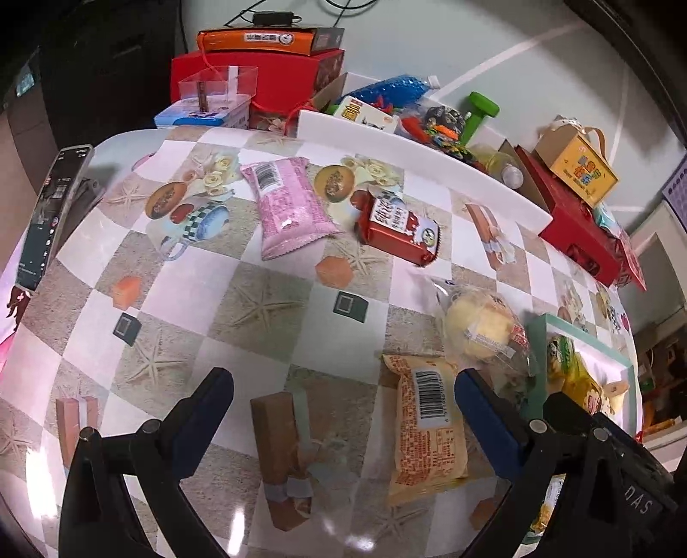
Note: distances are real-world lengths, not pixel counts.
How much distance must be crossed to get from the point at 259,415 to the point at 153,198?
0.741ft

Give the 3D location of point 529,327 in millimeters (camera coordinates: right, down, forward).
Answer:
(200, 34, 229)

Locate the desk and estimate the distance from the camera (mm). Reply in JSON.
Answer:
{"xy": [266, 301], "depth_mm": 183}

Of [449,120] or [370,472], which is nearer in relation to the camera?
[370,472]

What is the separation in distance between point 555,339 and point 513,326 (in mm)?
108

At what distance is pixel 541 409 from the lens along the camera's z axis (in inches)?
6.43

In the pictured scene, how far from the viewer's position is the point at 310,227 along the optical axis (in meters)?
0.19

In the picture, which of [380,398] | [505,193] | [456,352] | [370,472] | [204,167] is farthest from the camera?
[505,193]

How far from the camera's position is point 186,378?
144mm

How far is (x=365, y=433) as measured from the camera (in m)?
0.15

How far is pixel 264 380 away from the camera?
157 millimetres

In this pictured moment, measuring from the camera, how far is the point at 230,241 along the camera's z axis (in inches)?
7.83

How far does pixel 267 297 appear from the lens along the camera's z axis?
0.18 metres

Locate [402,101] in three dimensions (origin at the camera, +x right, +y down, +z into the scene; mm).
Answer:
(120, -384, 409)

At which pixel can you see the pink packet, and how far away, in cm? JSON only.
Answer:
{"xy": [288, 206], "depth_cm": 18.5}

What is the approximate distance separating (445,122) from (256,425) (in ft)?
1.85

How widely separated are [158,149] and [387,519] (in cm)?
42.4

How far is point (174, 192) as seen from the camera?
0.21 meters

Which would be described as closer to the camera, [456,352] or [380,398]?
[380,398]
